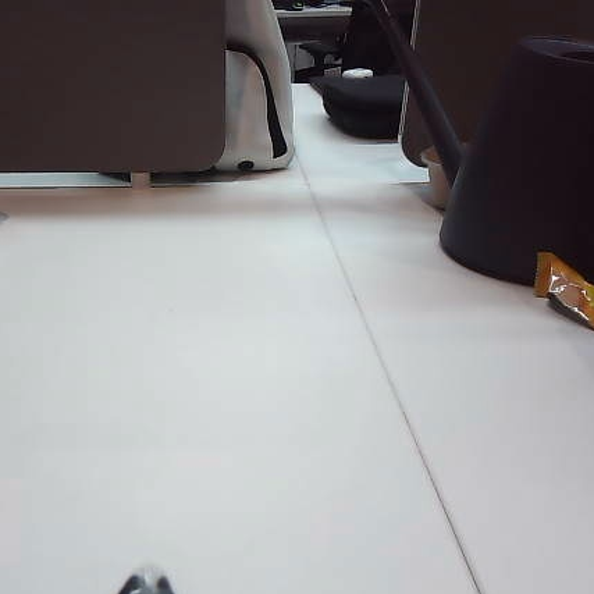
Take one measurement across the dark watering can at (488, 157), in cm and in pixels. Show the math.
Actual size: about 16.4 cm
Endpoints: (466, 265), (509, 57)
Apparent size = sqrt((509 - 466)^2 + (265 - 57)^2) = 212 px
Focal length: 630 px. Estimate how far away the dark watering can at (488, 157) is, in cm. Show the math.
Depth = focal length * actual size / apparent size = 630 * 16.4 / 212 = 48.7 cm
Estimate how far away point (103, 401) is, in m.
0.38
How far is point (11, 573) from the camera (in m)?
0.27
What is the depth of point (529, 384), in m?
0.39
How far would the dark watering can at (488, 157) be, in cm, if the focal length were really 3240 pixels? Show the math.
Depth = focal length * actual size / apparent size = 3240 * 16.4 / 212 = 250.6 cm
